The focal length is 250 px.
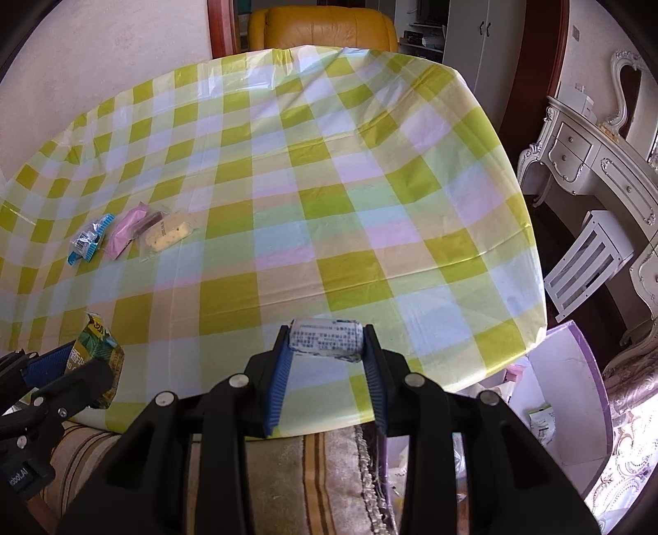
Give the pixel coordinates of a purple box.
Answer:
[571, 407]

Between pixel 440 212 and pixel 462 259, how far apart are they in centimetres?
6.1

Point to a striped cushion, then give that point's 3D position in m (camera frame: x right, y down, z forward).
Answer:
(329,473), at (0.001, 0.132, 0.128)

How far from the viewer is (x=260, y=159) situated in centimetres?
34.1

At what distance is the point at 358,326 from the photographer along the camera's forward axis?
109 millimetres

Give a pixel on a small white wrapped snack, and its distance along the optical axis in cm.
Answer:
(326, 339), 10.6 cm

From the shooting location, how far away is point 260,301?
20.8 centimetres

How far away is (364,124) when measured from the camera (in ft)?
1.123

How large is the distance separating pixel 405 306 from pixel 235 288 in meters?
0.149

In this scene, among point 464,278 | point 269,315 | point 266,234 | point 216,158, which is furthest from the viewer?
point 216,158

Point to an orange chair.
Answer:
(324, 29)

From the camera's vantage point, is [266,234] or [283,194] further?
[283,194]

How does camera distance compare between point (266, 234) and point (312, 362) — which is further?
point (266, 234)

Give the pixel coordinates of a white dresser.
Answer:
[596,164]

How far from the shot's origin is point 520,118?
0.918m

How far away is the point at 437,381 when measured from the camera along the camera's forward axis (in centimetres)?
16.7

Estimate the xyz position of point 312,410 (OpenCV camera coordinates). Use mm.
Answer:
(-11, 96, 157)

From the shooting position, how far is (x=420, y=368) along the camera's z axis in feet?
0.570

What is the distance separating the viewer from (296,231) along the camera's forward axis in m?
0.257

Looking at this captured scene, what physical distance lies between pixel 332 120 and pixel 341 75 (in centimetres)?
14.0

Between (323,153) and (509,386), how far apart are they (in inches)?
16.25

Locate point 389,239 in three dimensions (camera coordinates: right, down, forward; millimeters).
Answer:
(62, -32, 250)
